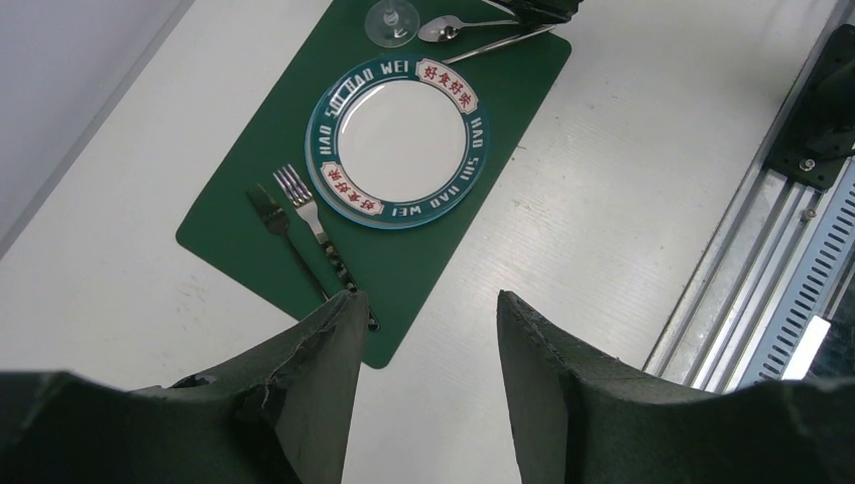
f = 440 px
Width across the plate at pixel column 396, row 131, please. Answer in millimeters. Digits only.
207
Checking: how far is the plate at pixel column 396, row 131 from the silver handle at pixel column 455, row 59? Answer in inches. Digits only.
4.5
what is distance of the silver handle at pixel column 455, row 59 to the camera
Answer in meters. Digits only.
0.522
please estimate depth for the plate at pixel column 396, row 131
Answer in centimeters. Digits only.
50.5
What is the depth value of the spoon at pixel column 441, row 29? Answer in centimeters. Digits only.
52.6
